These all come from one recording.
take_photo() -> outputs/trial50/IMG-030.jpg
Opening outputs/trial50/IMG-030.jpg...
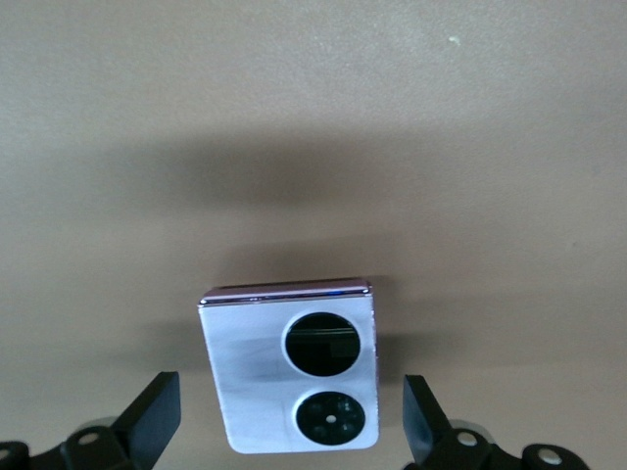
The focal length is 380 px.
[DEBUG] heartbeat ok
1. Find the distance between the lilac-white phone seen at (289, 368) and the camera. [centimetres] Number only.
16
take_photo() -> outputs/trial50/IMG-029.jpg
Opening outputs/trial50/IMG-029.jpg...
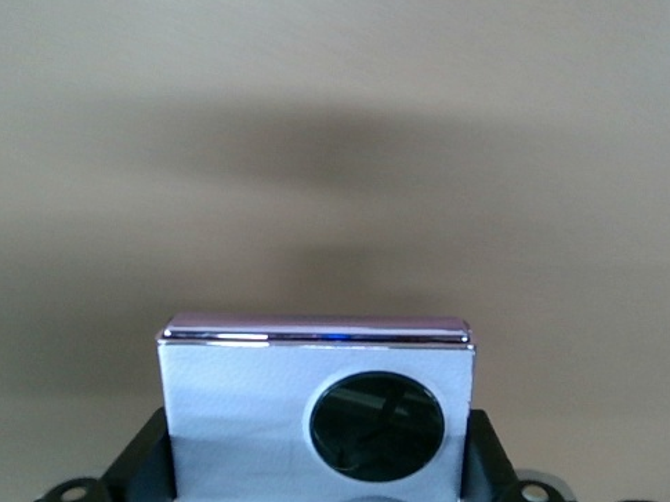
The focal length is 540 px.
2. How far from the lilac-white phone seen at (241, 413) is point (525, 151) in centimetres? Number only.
18
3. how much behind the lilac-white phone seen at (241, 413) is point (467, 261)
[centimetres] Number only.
13
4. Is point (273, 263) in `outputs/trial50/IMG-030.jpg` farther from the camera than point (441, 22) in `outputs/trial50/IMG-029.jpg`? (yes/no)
no
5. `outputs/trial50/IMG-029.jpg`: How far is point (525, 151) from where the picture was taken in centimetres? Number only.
24
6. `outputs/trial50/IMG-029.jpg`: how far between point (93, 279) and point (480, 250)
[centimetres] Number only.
18
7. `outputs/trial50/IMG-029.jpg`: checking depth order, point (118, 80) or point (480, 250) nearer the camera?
point (118, 80)
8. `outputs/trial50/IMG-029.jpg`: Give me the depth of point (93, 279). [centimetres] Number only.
25
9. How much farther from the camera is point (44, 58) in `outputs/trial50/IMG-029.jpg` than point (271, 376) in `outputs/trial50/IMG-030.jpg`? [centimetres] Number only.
5
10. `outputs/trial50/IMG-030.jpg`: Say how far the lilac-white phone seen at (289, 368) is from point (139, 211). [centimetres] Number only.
9
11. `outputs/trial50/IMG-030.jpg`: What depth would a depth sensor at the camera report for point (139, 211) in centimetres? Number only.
16
